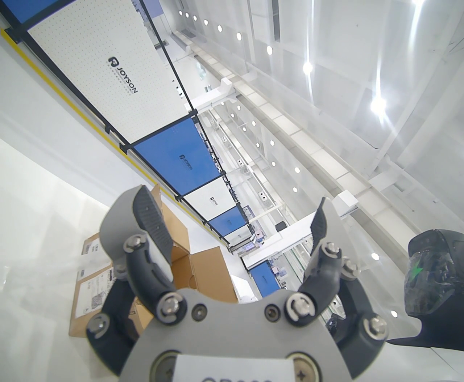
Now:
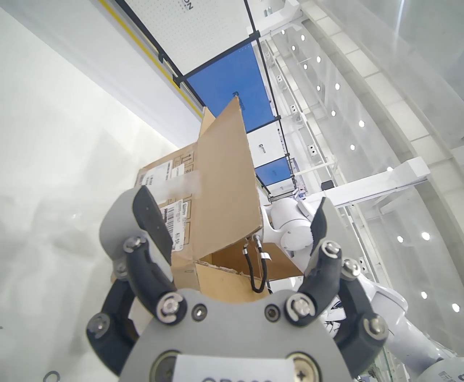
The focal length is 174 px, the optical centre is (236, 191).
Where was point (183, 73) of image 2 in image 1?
[130, 142]
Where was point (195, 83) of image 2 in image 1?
[142, 150]
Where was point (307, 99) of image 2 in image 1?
[251, 154]
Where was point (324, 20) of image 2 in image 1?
[253, 95]
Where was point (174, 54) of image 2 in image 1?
[120, 125]
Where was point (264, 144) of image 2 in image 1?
[214, 196]
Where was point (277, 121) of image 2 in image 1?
[223, 176]
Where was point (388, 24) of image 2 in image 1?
[300, 94]
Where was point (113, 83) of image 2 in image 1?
[58, 154]
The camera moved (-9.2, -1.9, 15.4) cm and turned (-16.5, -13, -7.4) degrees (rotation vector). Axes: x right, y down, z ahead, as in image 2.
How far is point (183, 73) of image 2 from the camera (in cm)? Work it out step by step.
Match in image 1: (130, 142)
Lens distortion: small
Corrected for the turn = (130, 142) rotated by (16.5, 13, 7.4) degrees = (178, 78)
Disparity in x = 178 - 183 = -5 px, too small to triangulate
Depth ≈ 226.3 cm
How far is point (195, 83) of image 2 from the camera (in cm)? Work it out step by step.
Match in image 1: (142, 150)
Lens distortion: small
Corrected for the turn = (142, 150) rotated by (16.5, 13, 7.4) degrees = (189, 88)
Disparity in x = 189 - 195 = -6 px, too small to triangulate
Depth ≈ 242.2 cm
